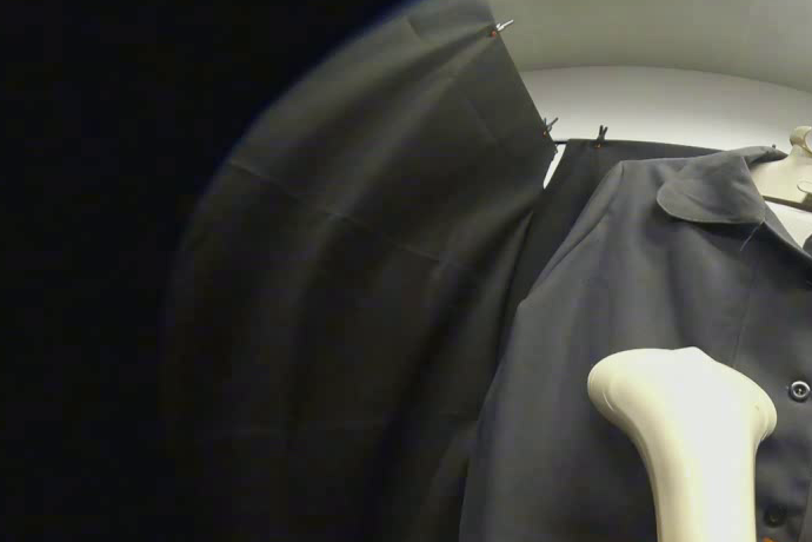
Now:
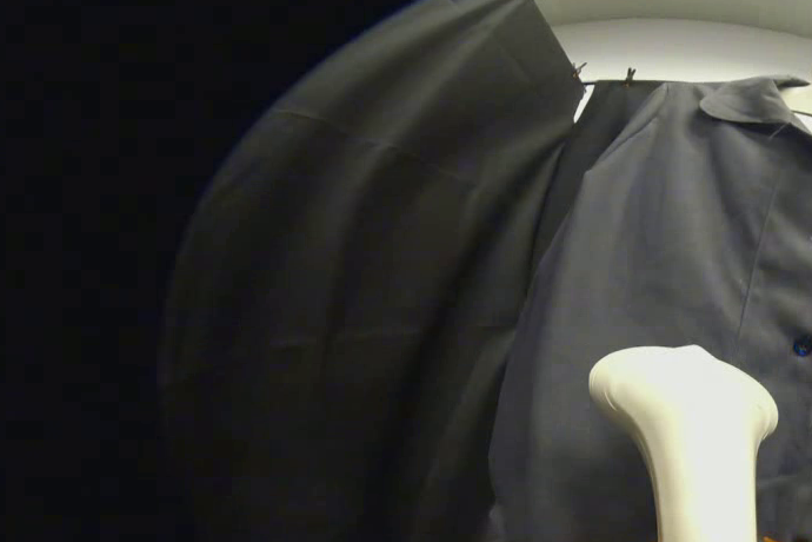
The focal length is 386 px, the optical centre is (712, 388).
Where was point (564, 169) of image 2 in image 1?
[531, 243]
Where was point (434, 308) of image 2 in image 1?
[398, 397]
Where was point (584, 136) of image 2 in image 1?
[554, 203]
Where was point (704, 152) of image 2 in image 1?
[660, 269]
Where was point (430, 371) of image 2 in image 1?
[396, 463]
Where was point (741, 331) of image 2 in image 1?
hidden
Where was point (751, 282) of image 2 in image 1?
hidden
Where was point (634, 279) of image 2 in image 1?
[581, 448]
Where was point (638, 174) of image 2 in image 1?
[581, 305]
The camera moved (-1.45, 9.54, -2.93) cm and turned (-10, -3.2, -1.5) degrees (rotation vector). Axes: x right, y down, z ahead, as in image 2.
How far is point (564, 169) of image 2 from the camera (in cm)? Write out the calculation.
In image 1: (531, 243)
Lens distortion: too large to triangulate
Depth by eye ≈ 101.4 cm
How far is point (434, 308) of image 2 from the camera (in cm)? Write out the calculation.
In image 1: (398, 397)
Lens distortion: too large to triangulate
Depth by eye ≈ 64.8 cm
